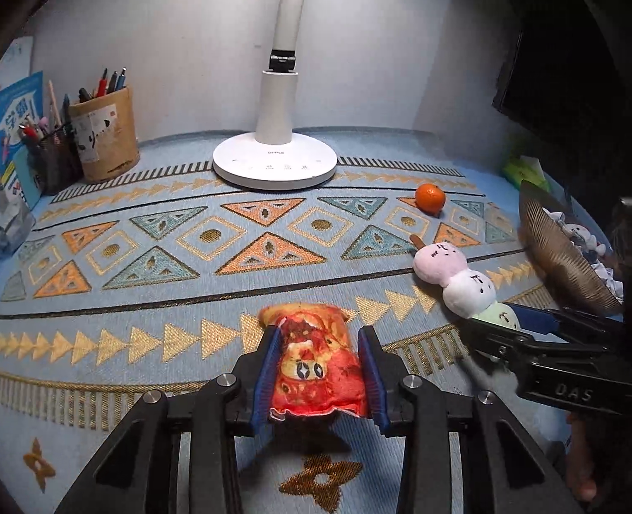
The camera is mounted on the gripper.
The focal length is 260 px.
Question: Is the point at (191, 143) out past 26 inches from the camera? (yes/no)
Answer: No

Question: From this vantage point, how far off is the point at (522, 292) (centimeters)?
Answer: About 21.8 centimeters

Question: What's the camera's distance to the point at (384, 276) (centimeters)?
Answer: About 20.2 centimeters

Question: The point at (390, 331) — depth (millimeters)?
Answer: About 166 millimeters

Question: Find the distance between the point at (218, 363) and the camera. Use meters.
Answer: About 0.134 meters

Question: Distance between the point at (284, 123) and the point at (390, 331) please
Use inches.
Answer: About 11.1 inches

